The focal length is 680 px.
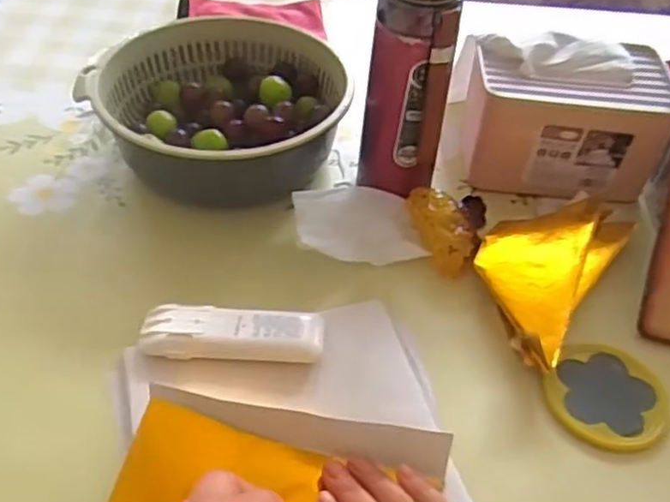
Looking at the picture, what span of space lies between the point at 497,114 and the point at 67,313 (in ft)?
1.258

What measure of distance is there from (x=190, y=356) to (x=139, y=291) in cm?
10.6

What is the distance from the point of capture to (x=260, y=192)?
23.45 inches

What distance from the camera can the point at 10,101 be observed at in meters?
0.693

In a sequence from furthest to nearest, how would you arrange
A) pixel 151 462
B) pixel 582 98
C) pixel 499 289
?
pixel 582 98 → pixel 499 289 → pixel 151 462

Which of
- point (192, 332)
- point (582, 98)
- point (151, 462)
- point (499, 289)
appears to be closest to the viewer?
point (151, 462)

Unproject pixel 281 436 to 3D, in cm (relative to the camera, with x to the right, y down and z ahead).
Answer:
(-3.4, 11.7, 43.3)

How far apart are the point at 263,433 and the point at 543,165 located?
0.344 m

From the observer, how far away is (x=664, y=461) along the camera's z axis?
0.436m

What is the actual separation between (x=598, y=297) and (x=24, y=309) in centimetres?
45.3

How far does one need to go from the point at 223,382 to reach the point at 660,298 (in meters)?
0.329

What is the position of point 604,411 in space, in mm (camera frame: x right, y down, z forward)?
(185, 110, 473)

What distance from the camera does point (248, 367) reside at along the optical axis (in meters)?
0.469

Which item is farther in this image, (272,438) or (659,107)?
(659,107)

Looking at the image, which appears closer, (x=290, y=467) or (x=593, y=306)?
(x=290, y=467)

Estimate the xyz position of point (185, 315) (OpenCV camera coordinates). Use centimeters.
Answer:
(-10.6, 4.6, 48.4)

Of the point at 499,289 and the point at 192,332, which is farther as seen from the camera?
the point at 499,289

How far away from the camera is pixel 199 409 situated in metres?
0.425

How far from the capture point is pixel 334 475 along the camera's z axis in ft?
1.323

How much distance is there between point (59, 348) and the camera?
512 millimetres

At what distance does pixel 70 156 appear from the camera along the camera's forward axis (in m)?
0.641

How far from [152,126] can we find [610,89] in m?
0.413

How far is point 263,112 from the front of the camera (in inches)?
24.88
